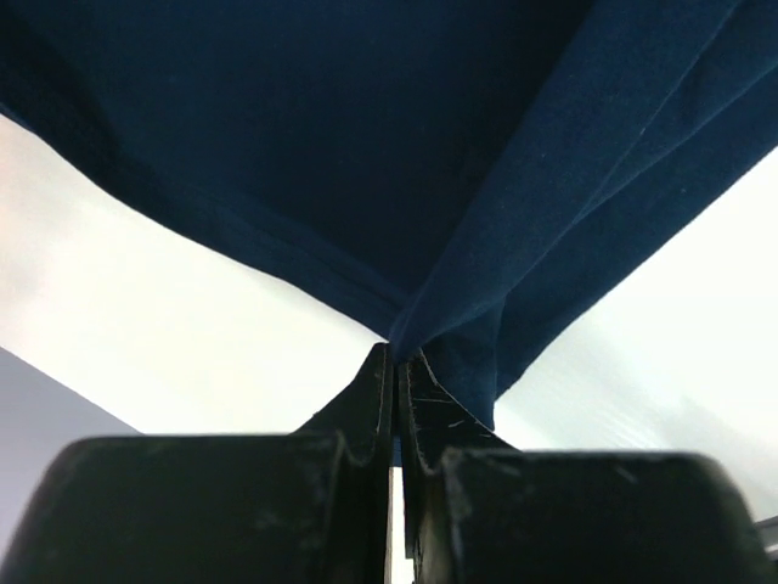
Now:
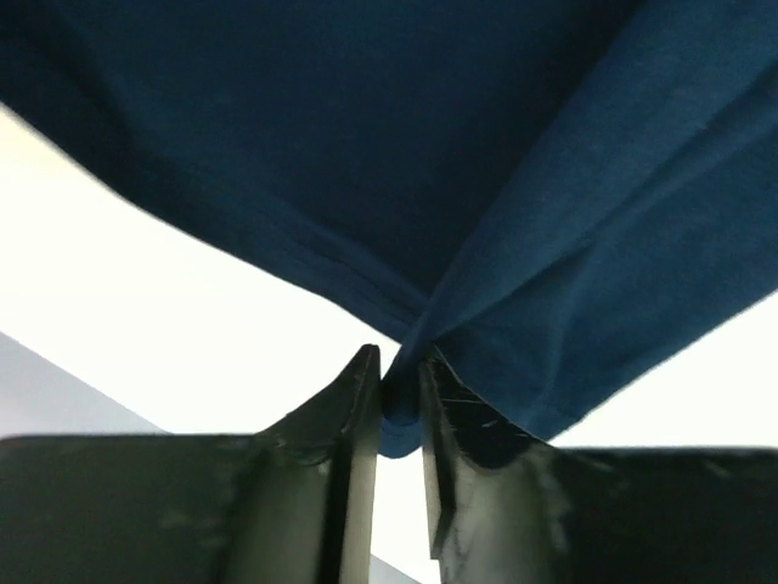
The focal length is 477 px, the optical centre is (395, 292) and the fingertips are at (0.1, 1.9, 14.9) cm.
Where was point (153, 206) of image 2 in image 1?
[139, 205]
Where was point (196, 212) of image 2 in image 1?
[177, 211]
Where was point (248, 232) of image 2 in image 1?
[224, 229]
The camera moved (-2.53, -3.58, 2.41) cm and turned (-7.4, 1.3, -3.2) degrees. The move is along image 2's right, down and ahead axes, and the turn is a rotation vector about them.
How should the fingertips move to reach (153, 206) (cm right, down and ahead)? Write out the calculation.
Match in image 1: (139, 205)
Lens distortion: small
Without the rotation = (139, 205) rotated by (7.4, -1.3, 3.2) degrees = (123, 122)
Parallax in y = 122 - 206 = -84 px
Pixels from centre = 122 - 292 = -170 px
Depth = (focal length × move down - pixels from centre × move ahead) / parallax = (477 × (-3.58) - (-170) × 2.41) / (-84) = (-1707.66 - (-409.7)) / (-84) = -1297.96 / (-84) = 15.5 cm
Right of the camera = (x - centre x) × depth / focal length = (153 - 395) × 15.5 / 477 = -7.9 cm
Down from the camera = (y - centre y) × depth / focal length = (206 - 292) × 15.5 / 477 = -2.8 cm
Offset = (right, down, depth) - fingertips = (-7.9, -2.8, 15.5) - (0.1, 1.9, 14.9) = (-8.0, -4.7, 0.6) cm
If I closed now, would that point be between the fingertips? no
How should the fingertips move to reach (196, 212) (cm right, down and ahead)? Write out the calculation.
Match in image 1: (177, 211)
Lens distortion: small
Without the rotation = (177, 211) rotated by (7.4, -1.3, 3.2) degrees = (163, 131)
Parallax in y = 131 - 212 = -81 px
Pixels from centre = 131 - 292 = -161 px
Depth = (focal length × move down - pixels from centre × move ahead) / parallax = (477 × (-3.58) - (-161) × 2.41) / (-81) = (-1707.66 - (-388.01)) / (-81) = -1319.65 / (-81) = 16.3 cm
Right of the camera = (x - centre x) × depth / focal length = (196 - 395) × 16.3 / 477 = -6.8 cm
Down from the camera = (y - centre y) × depth / focal length = (212 - 292) × 16.3 / 477 = -2.7 cm
Offset = (right, down, depth) - fingertips = (-6.8, -2.7, 16.3) - (0.1, 1.9, 14.9) = (-6.9, -4.6, 1.4) cm
If I closed now, would that point be between the fingertips? no
